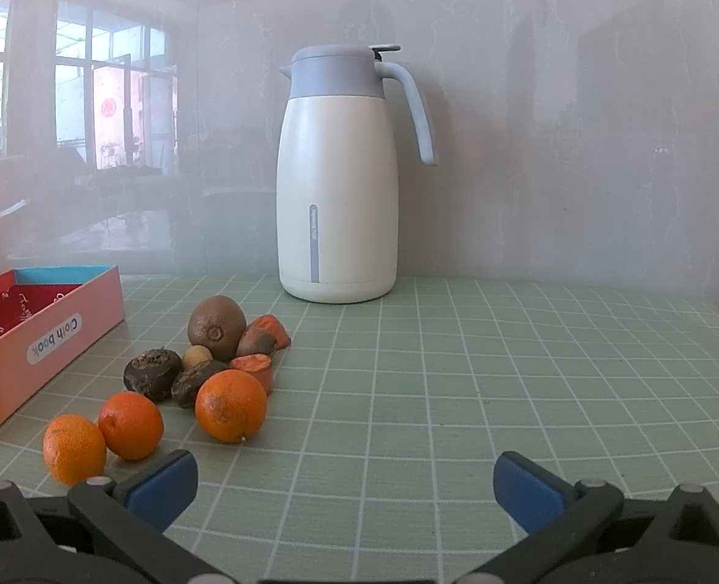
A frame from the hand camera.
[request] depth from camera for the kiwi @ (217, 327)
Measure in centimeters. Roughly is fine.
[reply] 33 cm.
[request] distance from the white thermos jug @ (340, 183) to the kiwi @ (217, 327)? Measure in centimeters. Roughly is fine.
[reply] 19 cm.
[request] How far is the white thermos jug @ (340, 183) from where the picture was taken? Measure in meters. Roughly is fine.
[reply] 0.43 m.
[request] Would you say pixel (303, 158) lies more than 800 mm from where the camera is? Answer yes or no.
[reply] No.
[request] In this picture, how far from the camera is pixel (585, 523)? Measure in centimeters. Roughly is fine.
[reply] 7 cm.
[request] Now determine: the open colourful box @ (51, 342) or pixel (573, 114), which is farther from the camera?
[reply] Pixel (573, 114).
